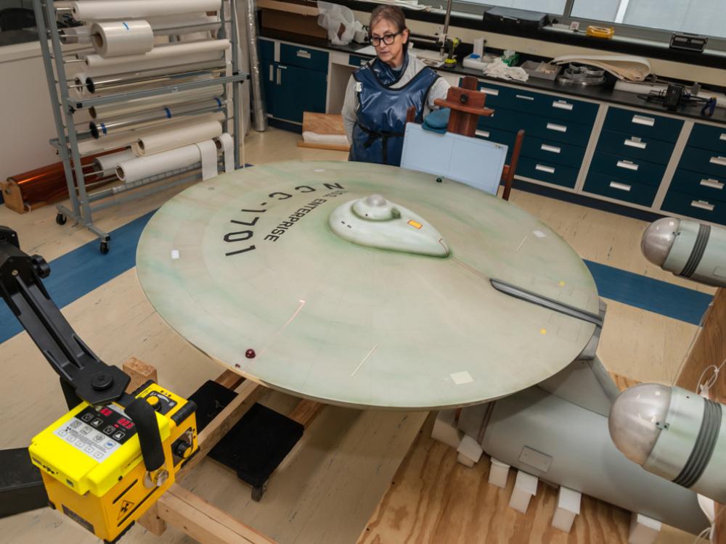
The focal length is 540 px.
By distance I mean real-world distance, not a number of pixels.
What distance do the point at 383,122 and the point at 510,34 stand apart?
2635 mm

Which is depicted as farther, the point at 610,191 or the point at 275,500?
the point at 610,191

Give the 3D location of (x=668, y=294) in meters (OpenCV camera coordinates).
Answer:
(1.91, 0.14, 3.37)

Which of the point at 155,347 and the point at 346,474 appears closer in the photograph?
the point at 346,474

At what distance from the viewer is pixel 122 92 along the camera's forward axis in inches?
124

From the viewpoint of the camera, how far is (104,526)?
3.16ft

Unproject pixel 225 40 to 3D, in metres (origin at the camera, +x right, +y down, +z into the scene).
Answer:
(-0.88, -1.49, 3.46)

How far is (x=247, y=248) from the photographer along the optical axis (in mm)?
1695

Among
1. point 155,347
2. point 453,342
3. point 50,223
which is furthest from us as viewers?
point 50,223

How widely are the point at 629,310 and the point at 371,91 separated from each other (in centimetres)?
194

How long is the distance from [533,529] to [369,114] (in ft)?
6.75

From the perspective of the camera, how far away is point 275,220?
1846mm

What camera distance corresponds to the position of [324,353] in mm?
1337

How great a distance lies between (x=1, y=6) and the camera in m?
3.37

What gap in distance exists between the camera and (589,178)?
14.1 feet

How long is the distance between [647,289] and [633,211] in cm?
115

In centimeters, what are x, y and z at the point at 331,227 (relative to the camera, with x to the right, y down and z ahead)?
(-11, -15, 181)

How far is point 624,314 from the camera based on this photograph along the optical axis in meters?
3.10

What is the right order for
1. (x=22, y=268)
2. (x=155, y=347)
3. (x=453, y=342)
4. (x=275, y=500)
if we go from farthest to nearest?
1. (x=155, y=347)
2. (x=275, y=500)
3. (x=453, y=342)
4. (x=22, y=268)

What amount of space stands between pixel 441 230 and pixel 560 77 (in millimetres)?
3078

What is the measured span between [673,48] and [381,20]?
114 inches

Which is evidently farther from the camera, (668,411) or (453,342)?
(453,342)

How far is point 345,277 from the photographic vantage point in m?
1.59
